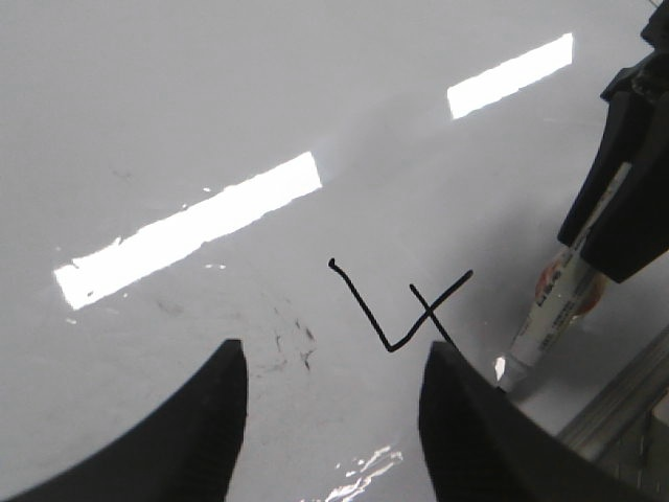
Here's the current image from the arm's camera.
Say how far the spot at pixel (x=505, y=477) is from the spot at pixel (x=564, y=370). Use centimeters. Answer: 23.3 cm
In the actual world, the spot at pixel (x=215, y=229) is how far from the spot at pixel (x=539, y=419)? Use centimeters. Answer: 18.7 cm
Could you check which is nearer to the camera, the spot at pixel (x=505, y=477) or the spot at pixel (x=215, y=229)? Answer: the spot at pixel (x=505, y=477)
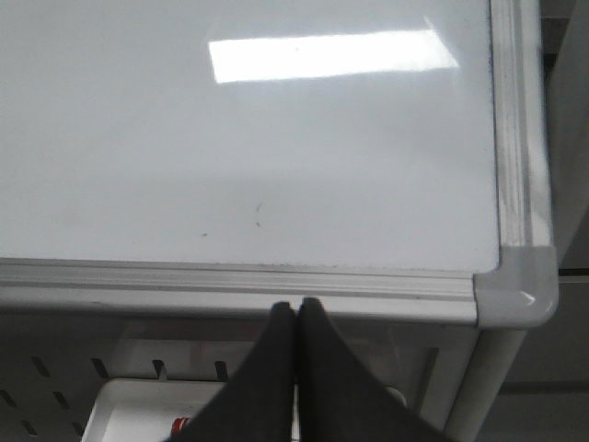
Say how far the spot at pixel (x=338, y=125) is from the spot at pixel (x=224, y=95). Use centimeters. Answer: 5.2 cm
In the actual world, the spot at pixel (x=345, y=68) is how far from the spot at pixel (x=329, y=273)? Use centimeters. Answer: 9.1 cm
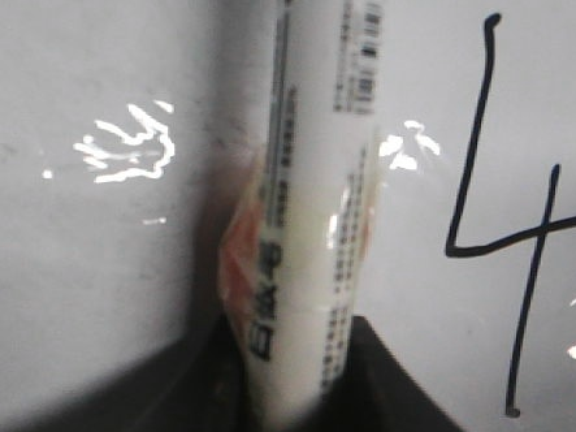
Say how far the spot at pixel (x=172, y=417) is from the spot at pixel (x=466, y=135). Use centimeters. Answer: 9.1 cm
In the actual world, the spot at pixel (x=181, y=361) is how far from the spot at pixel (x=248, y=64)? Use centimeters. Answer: 5.3 cm
